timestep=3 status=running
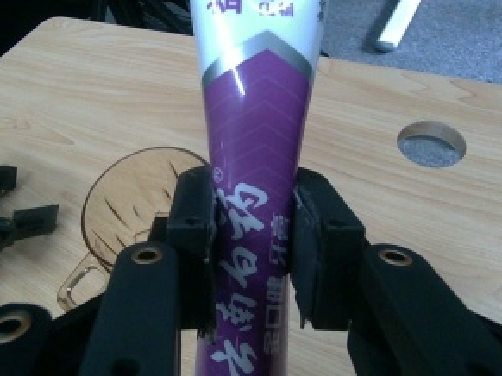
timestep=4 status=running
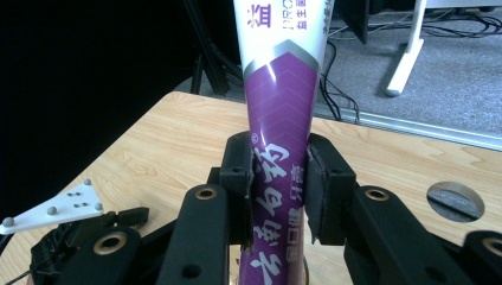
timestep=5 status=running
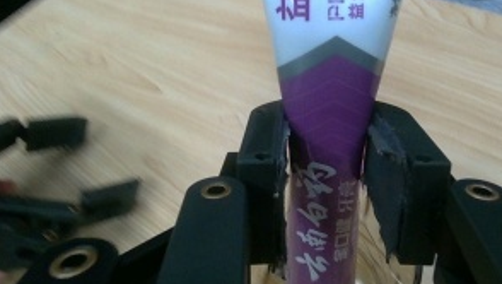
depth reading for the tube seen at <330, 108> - 8.5 cm
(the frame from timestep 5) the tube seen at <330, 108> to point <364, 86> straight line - 0.9 cm
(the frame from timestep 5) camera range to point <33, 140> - 27.4 cm
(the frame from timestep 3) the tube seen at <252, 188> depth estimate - 8.7 cm
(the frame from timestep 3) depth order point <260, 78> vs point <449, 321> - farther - point <260, 78>
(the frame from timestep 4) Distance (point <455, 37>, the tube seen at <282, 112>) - 184.6 cm
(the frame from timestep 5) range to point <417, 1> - 31.0 cm
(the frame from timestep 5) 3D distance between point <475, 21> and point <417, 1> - 5.3 cm
